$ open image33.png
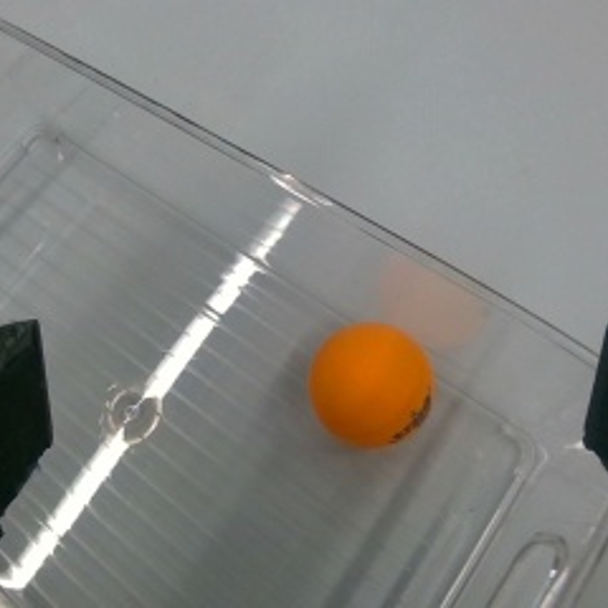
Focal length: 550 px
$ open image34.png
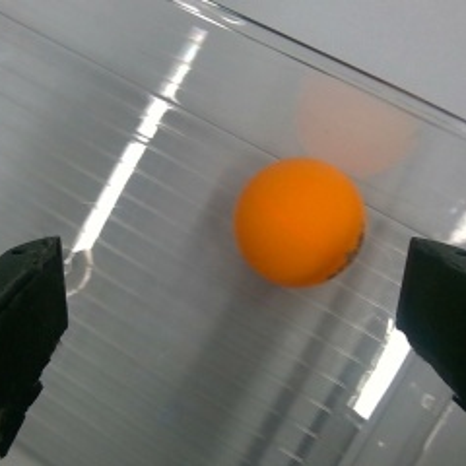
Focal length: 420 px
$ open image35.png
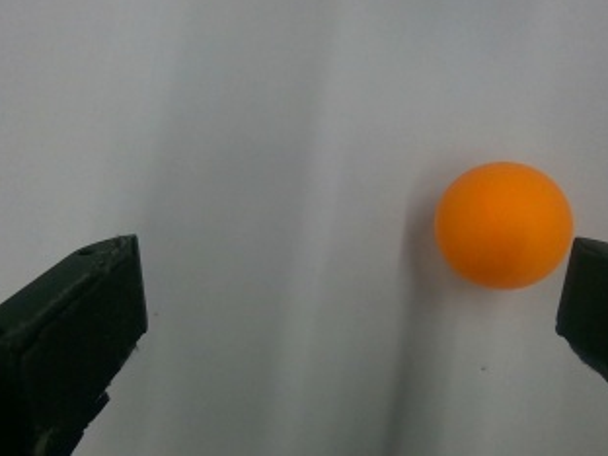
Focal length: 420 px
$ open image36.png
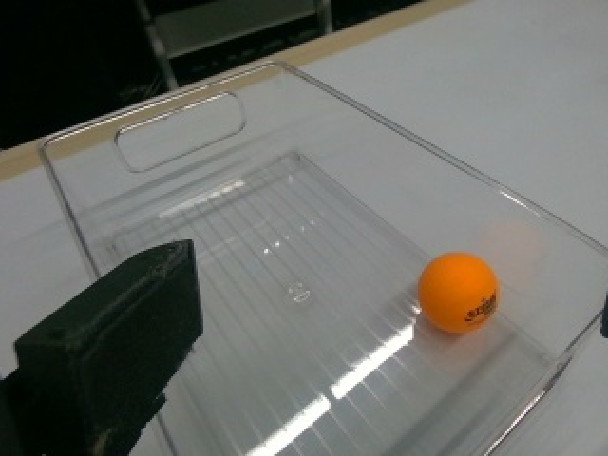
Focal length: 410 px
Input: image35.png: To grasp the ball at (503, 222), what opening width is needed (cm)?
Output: Roughly 4.0 cm.
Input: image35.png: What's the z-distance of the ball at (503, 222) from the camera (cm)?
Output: Looks like 12.2 cm.
